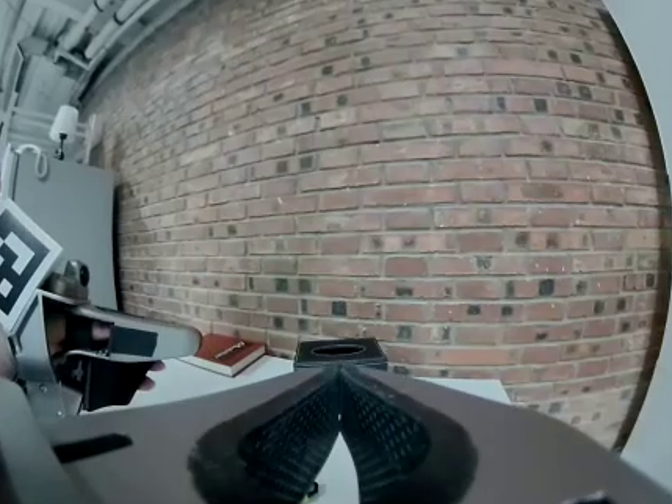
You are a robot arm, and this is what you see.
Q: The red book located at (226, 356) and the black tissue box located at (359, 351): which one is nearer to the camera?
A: black tissue box
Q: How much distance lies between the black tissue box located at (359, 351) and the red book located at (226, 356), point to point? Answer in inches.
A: 15.0
